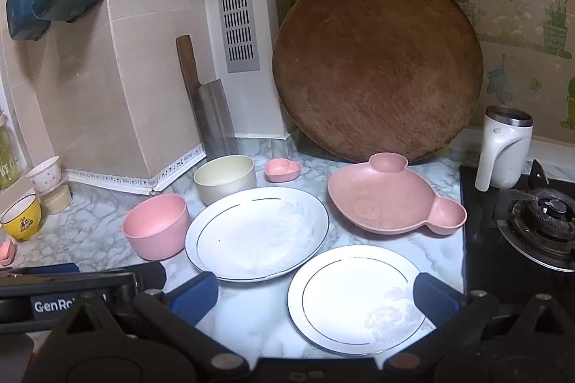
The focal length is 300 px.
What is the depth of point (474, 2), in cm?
45.4
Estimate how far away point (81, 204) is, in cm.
60.5
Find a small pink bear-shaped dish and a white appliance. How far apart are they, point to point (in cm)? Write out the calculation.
Small pink bear-shaped dish: pixel (280, 170), depth ~ 61.2 cm
White appliance: pixel (507, 126), depth ~ 41.3 cm
Offset across the image ~ 39.3 cm
Depth offset = 61.2 - 41.3 = 19.9 cm
Total distance = sqrt(offset across the image**2 + depth offset**2) = sqrt(39.3**2 + 19.9**2) = 44.1 cm
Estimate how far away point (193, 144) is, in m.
0.577
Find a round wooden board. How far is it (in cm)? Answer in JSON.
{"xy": [379, 66], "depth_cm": 48.5}
